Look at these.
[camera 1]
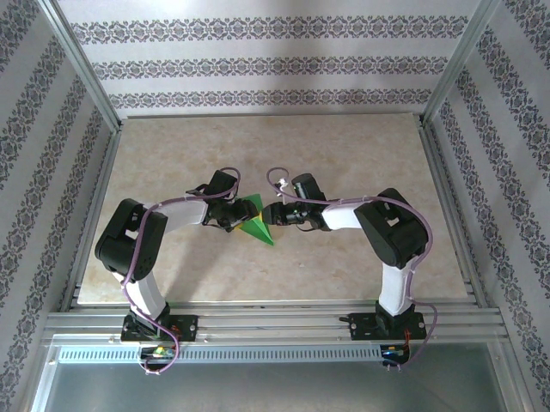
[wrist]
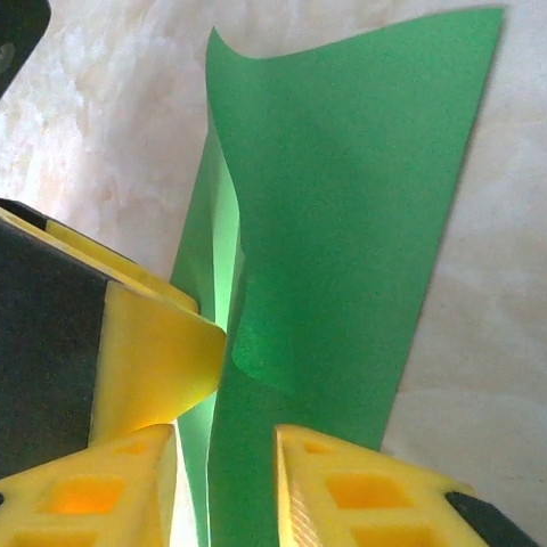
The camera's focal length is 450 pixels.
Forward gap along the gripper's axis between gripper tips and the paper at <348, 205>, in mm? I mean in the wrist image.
47 millimetres
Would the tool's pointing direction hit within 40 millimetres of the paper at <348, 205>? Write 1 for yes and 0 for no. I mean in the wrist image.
0
